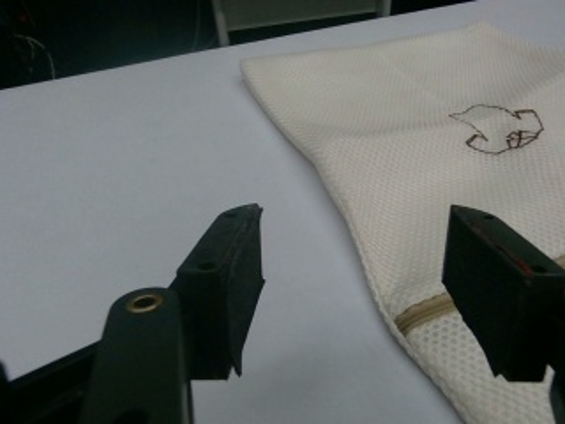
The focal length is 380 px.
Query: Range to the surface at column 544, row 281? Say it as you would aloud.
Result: Seven centimetres.
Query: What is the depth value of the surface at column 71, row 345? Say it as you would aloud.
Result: Twenty centimetres.
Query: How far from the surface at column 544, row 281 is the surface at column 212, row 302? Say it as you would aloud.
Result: Six centimetres.
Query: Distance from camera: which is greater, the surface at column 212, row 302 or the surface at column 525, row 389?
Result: The surface at column 525, row 389.
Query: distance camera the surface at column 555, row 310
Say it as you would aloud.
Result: Seven centimetres.
